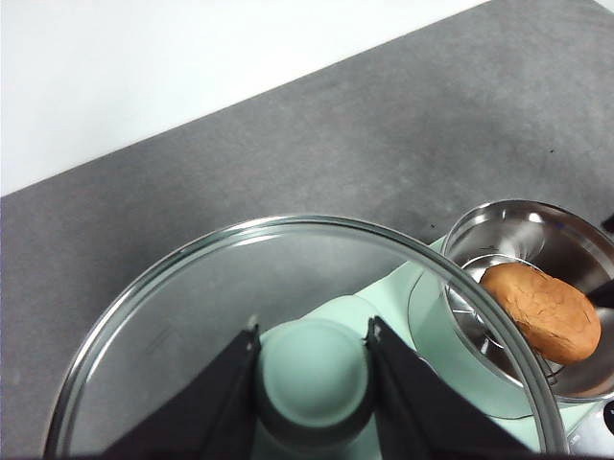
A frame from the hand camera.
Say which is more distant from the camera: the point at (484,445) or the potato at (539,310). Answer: The potato at (539,310)
